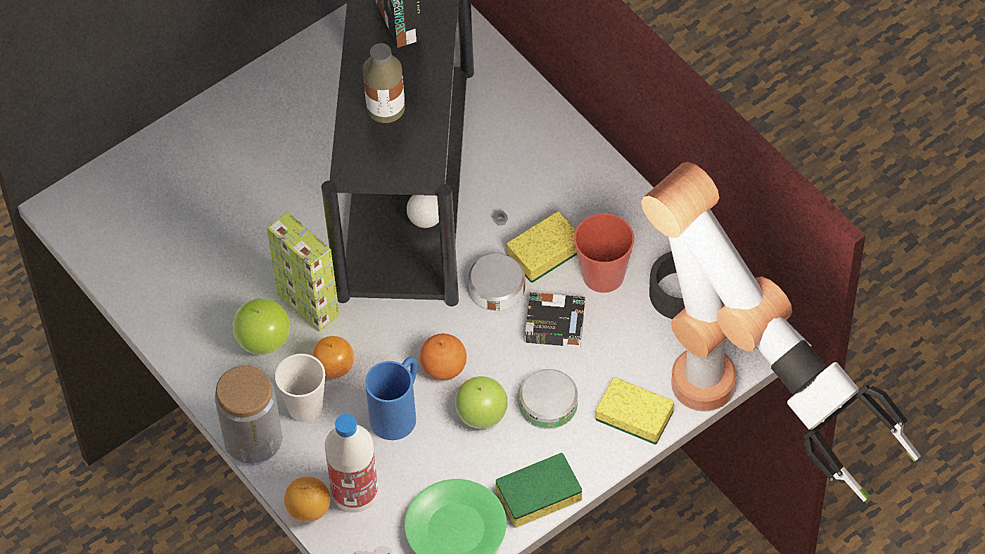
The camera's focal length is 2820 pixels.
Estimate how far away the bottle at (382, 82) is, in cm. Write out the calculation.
Real span ≈ 5.5 cm
Opposite edges: (364, 84), (402, 81)
Span in the image = √((402 − 364)² + (84 − 81)²) = 38 px
Distance from the camera = focal length × real span ÷ span in the image = 2820 × 5.5 ÷ 38 = 408.2 cm
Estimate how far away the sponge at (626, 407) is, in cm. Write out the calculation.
Real span ≈ 10.2 cm
Opposite edges: (602, 397), (666, 423)
Span in the image = √((666 − 602)² + (423 − 397)²) = 69 px
Distance from the camera = focal length × real span ÷ span in the image = 2820 × 10.2 ÷ 69 = 416.9 cm
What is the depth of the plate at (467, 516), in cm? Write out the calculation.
Real span ≈ 14.2 cm
Opposite edges: (406, 516), (505, 516)
Span in the image = 505 − 406 = 99 px
Distance from the camera = focal length × real span ÷ span in the image = 2820 × 14.2 ÷ 99 = 404.5 cm
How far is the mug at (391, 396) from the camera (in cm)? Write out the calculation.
Real span ≈ 11.8 cm
Opposite edges: (391, 361), (391, 439)
Span in the image = 439 − 361 = 78 px
Distance from the camera = focal length × real span ÷ span in the image = 2820 × 11.8 ÷ 78 = 426.6 cm
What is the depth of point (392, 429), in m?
4.09
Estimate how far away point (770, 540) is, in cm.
491.8
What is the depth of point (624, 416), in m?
4.09
